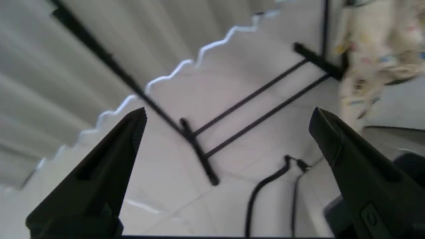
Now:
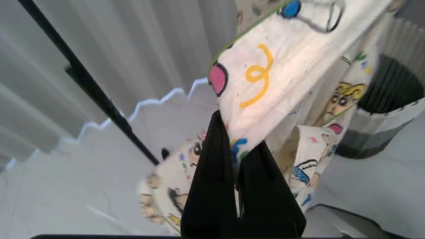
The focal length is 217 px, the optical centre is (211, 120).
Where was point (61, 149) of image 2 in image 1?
[83, 141]
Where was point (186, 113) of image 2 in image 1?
[198, 80]
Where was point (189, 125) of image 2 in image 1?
[204, 91]
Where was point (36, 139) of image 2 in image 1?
[58, 135]
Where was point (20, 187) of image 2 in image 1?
[53, 182]
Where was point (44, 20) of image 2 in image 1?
out of view
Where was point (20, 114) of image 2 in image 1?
[37, 111]
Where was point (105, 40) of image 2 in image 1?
[100, 16]
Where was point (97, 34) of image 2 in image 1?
[91, 11]
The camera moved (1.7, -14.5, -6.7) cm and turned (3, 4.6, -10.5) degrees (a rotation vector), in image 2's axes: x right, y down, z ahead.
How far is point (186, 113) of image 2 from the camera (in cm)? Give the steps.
Same point in image 1: (198, 80)
Lens distortion: small
Without the rotation = (198, 80) rotated by (-3, -4.6, 10.5) degrees = (187, 88)
Shift in y = 88 - 113 = -25 px
Pixels from centre = 88 - 120 = -32 px
Depth = (focal length * move down - pixels from centre * move ahead) / shift = (217 * (-14.5) - (-32) * (-6.7)) / (-25) = (-3146.5 - 214.4) / (-25) = -3360.9 / (-25) = 134.4 cm
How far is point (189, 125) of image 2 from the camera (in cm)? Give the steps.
Same point in image 1: (204, 91)
Lens distortion: small
Without the rotation = (204, 91) rotated by (-3, -4.6, 10.5) degrees = (191, 100)
Shift in y = 100 - 125 = -25 px
Pixels from centre = 100 - 120 = -20 px
Depth = (focal length * move down - pixels from centre * move ahead) / shift = (217 * (-14.5) - (-20) * (-6.7)) / (-25) = (-3146.5 - 134) / (-25) = -3280.5 / (-25) = 131.2 cm
